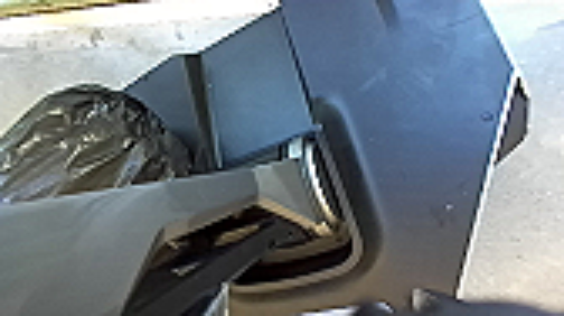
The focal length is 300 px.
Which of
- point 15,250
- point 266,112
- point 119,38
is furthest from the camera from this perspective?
point 119,38

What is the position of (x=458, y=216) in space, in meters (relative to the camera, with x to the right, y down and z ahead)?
(0.202, 0.067, 0.347)

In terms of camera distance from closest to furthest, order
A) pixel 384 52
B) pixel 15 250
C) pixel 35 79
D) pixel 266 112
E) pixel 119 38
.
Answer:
pixel 15 250
pixel 384 52
pixel 266 112
pixel 119 38
pixel 35 79

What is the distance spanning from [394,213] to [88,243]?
32.9cm

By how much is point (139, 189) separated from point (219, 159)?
401 millimetres

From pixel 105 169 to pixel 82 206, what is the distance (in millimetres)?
232

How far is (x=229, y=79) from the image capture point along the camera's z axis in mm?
569

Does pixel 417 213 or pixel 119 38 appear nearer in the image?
pixel 417 213

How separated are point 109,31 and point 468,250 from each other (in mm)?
1209

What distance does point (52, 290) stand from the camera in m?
0.10

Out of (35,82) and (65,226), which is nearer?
(65,226)

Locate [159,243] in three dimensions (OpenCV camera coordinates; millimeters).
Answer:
(-62, 44, 155)

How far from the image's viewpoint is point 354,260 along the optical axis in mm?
361

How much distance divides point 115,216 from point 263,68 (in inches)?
17.29

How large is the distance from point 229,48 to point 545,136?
62.1 cm

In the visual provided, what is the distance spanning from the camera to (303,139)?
0.37m

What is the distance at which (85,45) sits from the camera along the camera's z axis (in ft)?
3.63

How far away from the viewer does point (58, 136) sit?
0.32 m

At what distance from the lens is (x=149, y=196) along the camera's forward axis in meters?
0.15

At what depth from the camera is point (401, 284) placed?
1.186 feet

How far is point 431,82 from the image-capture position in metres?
0.38

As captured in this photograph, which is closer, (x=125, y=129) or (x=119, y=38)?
(x=125, y=129)

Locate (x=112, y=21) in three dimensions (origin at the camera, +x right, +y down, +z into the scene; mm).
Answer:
(-582, -471, 1047)
